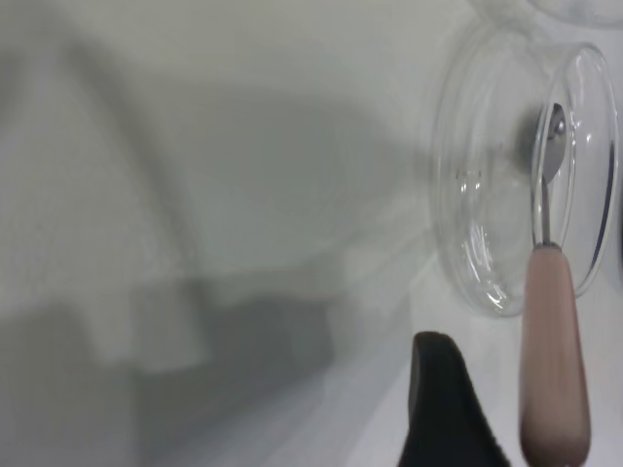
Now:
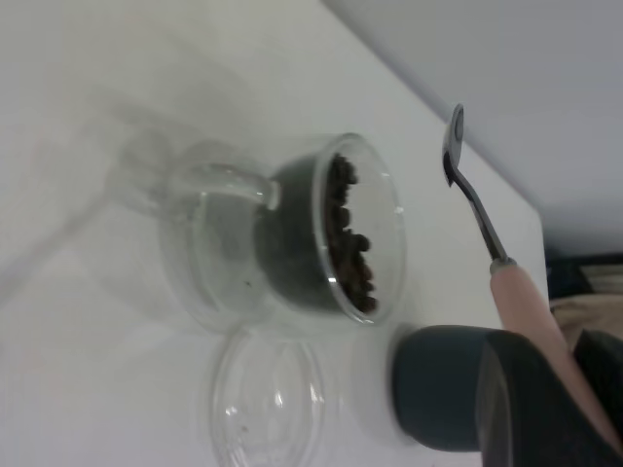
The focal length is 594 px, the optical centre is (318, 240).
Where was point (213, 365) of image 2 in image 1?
[451, 68]
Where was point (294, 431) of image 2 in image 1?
[529, 221]
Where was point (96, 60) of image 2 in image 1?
out of view
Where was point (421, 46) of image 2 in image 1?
out of view
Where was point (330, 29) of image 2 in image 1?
out of view
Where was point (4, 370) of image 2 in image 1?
out of view
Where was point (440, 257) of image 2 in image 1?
out of view
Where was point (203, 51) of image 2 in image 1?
out of view
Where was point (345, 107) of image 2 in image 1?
out of view
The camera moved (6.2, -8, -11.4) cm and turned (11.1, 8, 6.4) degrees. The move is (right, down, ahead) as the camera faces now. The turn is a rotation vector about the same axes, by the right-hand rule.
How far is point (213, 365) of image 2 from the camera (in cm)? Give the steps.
In image 1: (451, 68)
Lens distortion: small
With the camera's turn undone = (451, 68) rotated by (-11.1, -8, -6.4) degrees = (350, 181)
Parallax in y = 181 − 365 = -184 px
Pixels from centre = 181 − 240 = -59 px
Depth = (focal length × move down − pixels from centre × move ahead) / parallax = (594 × (-8) − (-59) × (-11.4)) / (-184) = (-4752 − 672.6) / (-184) = -5424.6 / (-184) = 29.5 cm
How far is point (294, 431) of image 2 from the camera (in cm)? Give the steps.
In image 1: (529, 221)
Lens distortion: small
With the camera's turn undone = (529, 221) rotated by (-11.1, -8, -6.4) degrees = (444, 317)
Parallax in x = 444 − 294 = 150 px
Pixels from centre = 444 − 318 = 126 px
Depth = (focal length × move right − pixels from centre × move ahead) / parallax = (594 × 6.2 − 126 × (-11.4)) / 150 = (3682.8 − (-1436.4)) / 150 = 5119.2 / 150 = 34.1 cm
